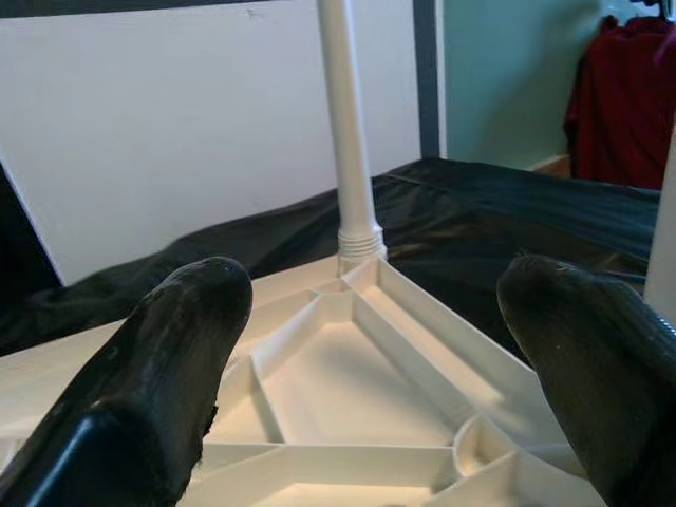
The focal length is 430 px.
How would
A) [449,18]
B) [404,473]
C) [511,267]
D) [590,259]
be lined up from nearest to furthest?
[511,267]
[404,473]
[590,259]
[449,18]

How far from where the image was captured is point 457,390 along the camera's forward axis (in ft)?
0.89

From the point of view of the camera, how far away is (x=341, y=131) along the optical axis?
416 millimetres

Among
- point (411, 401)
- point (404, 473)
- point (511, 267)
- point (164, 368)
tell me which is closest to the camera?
point (164, 368)

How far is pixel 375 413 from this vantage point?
0.29 metres

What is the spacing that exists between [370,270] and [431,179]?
0.42 meters

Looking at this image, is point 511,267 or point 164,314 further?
point 511,267

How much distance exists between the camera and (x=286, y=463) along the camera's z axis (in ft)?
0.81

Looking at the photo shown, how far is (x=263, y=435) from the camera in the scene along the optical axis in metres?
0.28

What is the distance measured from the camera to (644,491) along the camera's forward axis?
0.208 feet

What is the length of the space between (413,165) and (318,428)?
2.343 feet

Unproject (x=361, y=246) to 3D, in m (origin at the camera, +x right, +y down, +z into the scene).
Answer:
(0.020, -0.008, 0.454)

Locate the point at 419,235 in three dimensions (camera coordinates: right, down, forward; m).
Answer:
(0.101, -0.025, 0.565)

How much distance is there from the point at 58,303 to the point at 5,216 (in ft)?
0.52

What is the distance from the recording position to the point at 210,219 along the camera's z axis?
76.7cm

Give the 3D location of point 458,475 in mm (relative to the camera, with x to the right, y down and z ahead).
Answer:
(58, 112, 215)

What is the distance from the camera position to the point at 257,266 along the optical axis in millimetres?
523

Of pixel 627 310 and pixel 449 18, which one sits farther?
pixel 449 18

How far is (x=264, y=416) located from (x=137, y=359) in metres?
0.26

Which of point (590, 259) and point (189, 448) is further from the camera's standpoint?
point (590, 259)

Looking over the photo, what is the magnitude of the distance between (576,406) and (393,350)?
0.901ft

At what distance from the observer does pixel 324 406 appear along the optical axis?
30.4 cm
